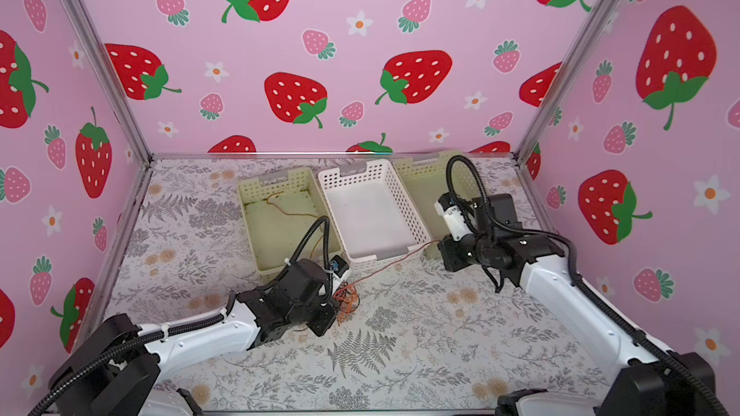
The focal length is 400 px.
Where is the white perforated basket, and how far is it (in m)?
(370, 217), 1.066 m
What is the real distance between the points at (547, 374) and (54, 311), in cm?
104.8
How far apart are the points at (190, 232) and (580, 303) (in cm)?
87.2
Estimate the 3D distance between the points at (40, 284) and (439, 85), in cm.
105.9
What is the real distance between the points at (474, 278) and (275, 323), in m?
0.576
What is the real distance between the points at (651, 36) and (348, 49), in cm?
63.1
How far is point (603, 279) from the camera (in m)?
0.926
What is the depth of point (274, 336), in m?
0.636
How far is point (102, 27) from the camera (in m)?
0.952
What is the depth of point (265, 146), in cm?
125.1
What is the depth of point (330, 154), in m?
1.251
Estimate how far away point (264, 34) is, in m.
0.966
